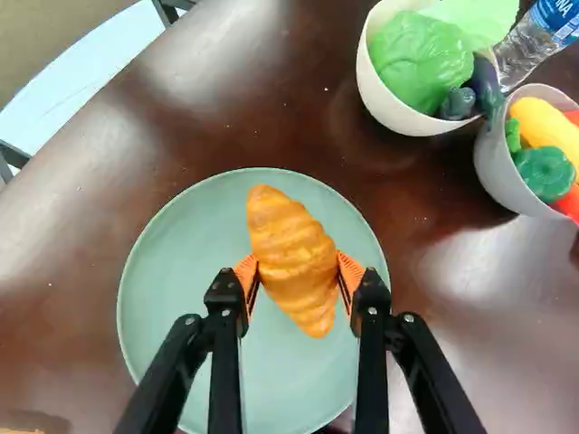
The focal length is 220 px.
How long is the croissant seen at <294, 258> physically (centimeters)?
13.6 centimeters.

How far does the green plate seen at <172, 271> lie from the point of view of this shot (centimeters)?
20.7 centimeters.

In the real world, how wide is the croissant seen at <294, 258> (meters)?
0.063 meters.

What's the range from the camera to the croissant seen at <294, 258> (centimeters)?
15.7 centimeters.

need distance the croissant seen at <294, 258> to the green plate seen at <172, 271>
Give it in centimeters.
13.1 centimeters.

